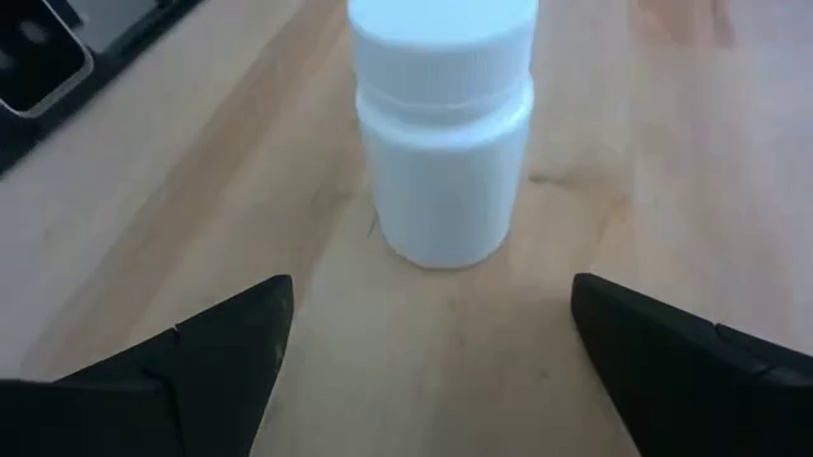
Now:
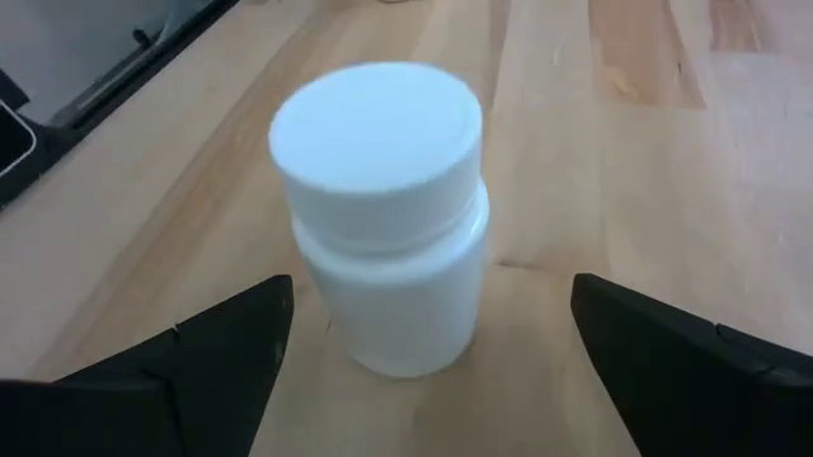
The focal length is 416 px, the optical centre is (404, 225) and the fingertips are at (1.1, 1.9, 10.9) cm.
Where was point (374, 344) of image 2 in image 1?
[414, 227]
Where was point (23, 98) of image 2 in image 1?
[76, 19]
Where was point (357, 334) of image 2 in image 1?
[399, 216]
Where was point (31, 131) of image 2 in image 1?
[85, 49]
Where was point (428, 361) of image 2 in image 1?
[463, 252]
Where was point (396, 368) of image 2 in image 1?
[432, 258]
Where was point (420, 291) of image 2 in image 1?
[463, 162]
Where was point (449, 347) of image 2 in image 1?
[483, 240]
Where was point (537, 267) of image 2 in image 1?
[567, 183]
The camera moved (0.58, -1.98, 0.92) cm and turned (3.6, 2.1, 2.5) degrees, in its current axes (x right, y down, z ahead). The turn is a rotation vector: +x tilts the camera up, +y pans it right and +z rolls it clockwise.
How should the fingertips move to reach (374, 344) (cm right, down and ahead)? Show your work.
In image 1: (414, 227)
Lens distortion: small
Without the rotation = (414, 227) rotated by (-3.6, -2.1, -2.5) degrees = (399, 253)
Shift in y = 253 - 344 = -91 px
Pixels from centre = 253 - 225 = 28 px
Depth = (focal length × move down - pixels from centre × move ahead) / shift = (416 × (-1.98) - 28 × 0.92) / (-91) = (-823.68 - 25.76) / (-91) = -849.44 / (-91) = 9.3 cm
Right of the camera = (x - centre x) × depth / focal length = (374 - 404) × 9.3 / 416 = -0.7 cm
Down from the camera = (y - centre y) × depth / focal length = (344 - 225) × 9.3 / 416 = 2.7 cm
From the fingertips = (right, down, depth) - fingertips = (-0.7, 2.7, 9.3) - (1.1, 1.9, 10.9) = (-1.8, 0.8, -1.6) cm
Between the fingers? yes
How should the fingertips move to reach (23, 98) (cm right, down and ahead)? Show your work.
In image 1: (76, 19)
Lens distortion: small
Without the rotation = (76, 19) rotated by (-3.6, -2.1, -2.5) degrees = (52, 60)
Shift in y = 60 - 98 = -38 px
Pixels from centre = 60 - 225 = -165 px
Depth = (focal length × move down - pixels from centre × move ahead) / shift = (416 × (-1.98) - (-165) × 0.92) / (-38) = (-823.68 - (-151.8)) / (-38) = -671.88 / (-38) = 17.7 cm
Right of the camera ≈ -16.4 cm
Down from the camera ≈ -5.5 cm
From the fingertips = (right, down, depth) - fingertips = (-16.4, -5.5, 17.7) - (1.1, 1.9, 10.9) = (-17.5, -7.4, 6.8) cm
Between the fingers? no
